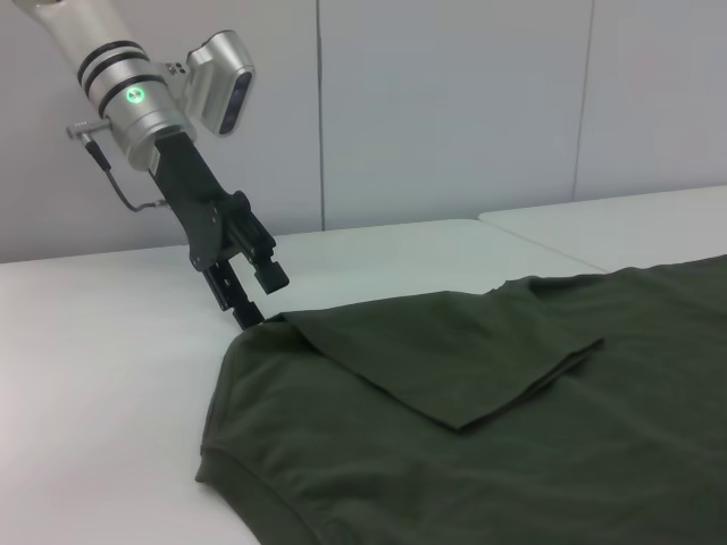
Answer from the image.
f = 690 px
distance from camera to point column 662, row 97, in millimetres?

~1050 millimetres

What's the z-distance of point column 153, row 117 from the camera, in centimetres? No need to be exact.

~54 centimetres

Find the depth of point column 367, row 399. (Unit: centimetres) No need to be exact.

~45 centimetres

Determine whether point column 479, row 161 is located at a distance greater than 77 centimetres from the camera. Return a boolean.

true

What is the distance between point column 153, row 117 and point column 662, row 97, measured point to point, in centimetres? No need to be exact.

~81 centimetres

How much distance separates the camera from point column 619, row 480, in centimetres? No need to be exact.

~37 centimetres

